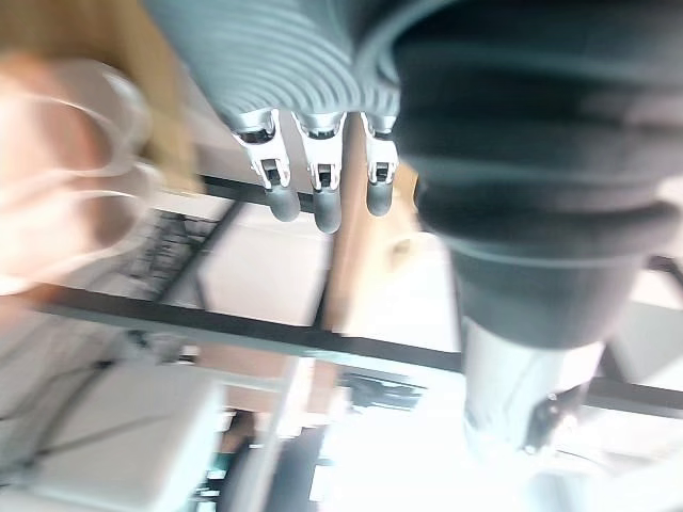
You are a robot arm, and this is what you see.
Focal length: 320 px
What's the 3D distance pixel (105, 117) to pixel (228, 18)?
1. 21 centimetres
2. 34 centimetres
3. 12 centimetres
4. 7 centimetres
2

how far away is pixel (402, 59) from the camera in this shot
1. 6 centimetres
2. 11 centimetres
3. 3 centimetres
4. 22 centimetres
1

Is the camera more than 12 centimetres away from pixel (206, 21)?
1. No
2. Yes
1

